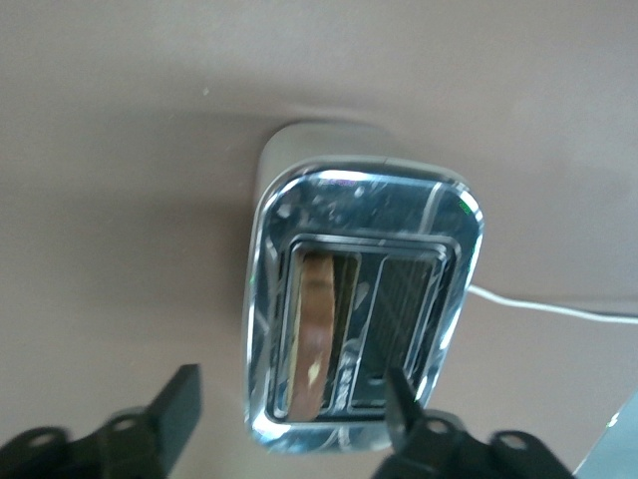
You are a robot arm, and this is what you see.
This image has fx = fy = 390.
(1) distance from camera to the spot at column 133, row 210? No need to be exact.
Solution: 40 centimeters
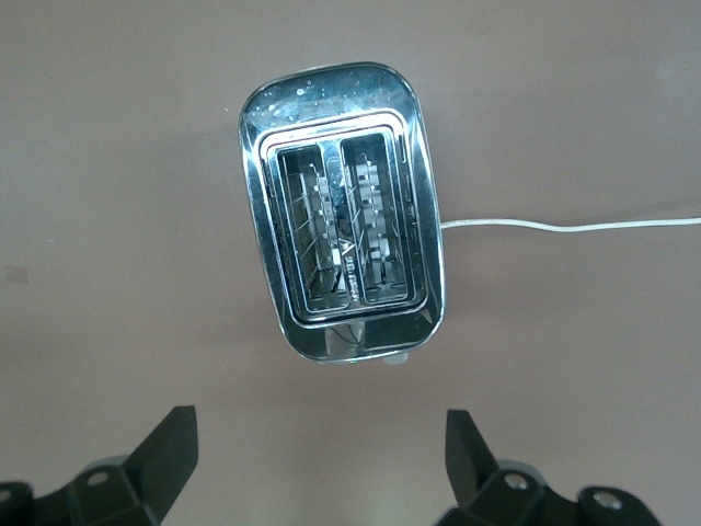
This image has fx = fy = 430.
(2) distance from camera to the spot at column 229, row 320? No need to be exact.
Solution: 57 centimeters
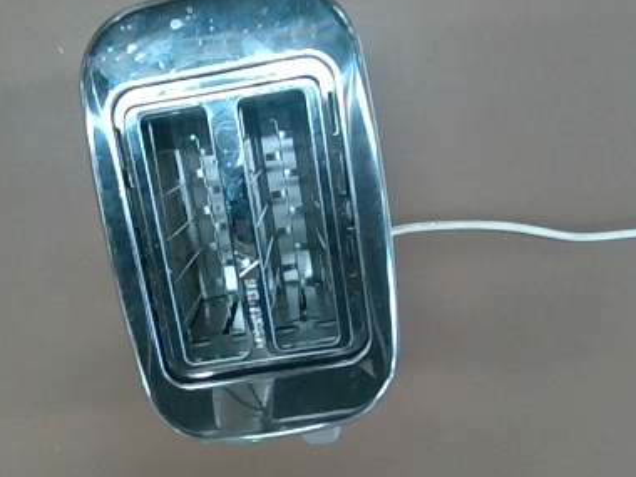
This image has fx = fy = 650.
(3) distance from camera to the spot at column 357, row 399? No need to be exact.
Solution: 37 centimeters
